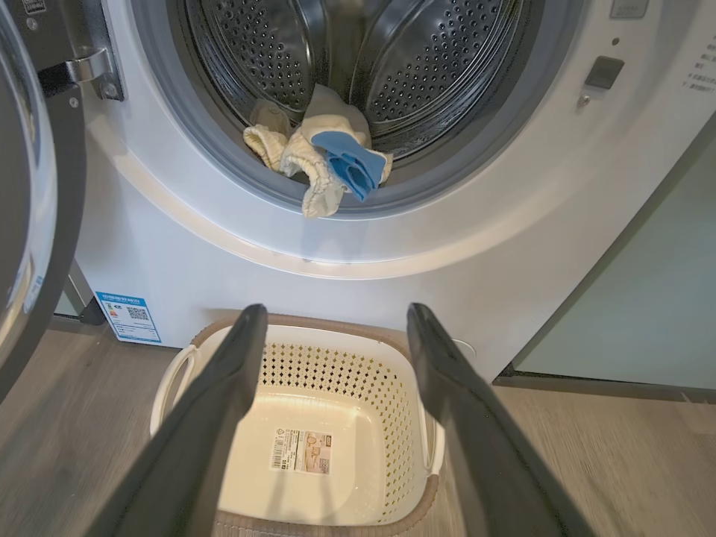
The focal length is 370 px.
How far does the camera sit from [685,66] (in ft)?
0.857

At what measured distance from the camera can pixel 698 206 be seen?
1.145ft

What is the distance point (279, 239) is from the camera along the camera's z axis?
1.367 ft

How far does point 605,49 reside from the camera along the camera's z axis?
27.3 centimetres

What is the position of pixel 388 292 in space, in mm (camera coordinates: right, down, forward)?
(36, 31, 448)

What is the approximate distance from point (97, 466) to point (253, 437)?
8.21 inches

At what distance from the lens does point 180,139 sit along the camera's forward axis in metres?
0.333

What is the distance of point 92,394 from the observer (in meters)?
0.524

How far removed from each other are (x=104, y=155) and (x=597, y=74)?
43.7cm

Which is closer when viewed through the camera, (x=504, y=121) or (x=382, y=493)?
(x=504, y=121)

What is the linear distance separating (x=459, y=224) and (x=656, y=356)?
39.7 centimetres

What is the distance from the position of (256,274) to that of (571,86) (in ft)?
1.196

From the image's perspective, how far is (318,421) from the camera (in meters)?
0.535

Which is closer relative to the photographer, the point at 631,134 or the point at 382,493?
the point at 631,134

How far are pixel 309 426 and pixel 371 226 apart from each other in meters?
0.316

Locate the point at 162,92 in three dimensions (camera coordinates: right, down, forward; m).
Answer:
(-0.172, -0.155, 0.301)

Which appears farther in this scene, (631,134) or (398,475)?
(398,475)

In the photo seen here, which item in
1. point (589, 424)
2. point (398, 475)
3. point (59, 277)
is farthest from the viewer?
point (589, 424)

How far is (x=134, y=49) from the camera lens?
277mm

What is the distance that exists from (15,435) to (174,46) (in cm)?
55.9

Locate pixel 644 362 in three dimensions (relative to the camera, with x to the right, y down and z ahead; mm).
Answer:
(425, 141, 547)

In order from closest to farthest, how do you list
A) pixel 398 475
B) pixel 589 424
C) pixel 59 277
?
pixel 59 277 < pixel 398 475 < pixel 589 424

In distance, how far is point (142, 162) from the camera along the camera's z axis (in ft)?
1.144
